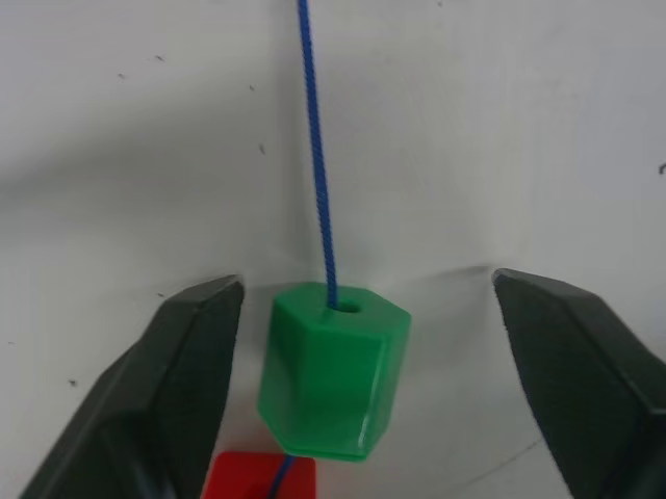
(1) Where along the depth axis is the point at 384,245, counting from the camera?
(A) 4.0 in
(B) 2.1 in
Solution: (A) 4.0 in
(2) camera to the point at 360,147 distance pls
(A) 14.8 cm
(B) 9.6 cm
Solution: (B) 9.6 cm
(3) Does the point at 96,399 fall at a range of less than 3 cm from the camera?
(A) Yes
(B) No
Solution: (B) No
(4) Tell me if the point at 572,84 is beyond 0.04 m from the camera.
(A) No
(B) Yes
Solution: (B) Yes
